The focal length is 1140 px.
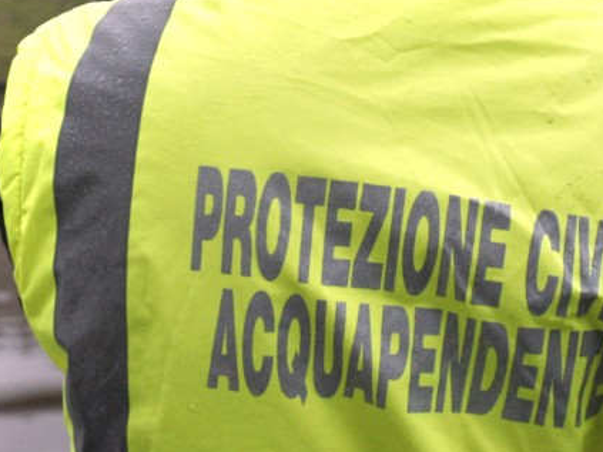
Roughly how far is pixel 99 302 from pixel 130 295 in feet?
0.13

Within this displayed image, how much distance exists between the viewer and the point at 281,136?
121cm

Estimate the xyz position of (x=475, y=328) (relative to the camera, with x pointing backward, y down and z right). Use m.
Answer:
(-1.22, 0.11, 0.18)

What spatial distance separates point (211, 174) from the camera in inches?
47.6

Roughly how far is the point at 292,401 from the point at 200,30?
0.41 meters

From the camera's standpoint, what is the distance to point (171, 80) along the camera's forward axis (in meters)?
1.23

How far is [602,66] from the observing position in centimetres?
125

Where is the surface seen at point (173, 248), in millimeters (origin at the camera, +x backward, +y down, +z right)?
(-1216, 24, -139)

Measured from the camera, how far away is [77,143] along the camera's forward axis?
1.24 meters

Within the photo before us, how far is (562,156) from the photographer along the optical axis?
1225 millimetres

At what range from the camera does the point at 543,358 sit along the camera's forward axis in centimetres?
124

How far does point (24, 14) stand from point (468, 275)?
89.1ft

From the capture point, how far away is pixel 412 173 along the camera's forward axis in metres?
1.20

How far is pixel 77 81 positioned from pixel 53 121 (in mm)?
53

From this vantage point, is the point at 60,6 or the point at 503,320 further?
the point at 60,6

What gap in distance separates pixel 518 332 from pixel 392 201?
0.63 ft

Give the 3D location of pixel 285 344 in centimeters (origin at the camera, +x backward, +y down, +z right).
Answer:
(-122, 12, -2)

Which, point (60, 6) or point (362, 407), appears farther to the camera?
point (60, 6)

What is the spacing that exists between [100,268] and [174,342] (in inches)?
4.6

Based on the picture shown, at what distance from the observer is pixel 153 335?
4.05 feet
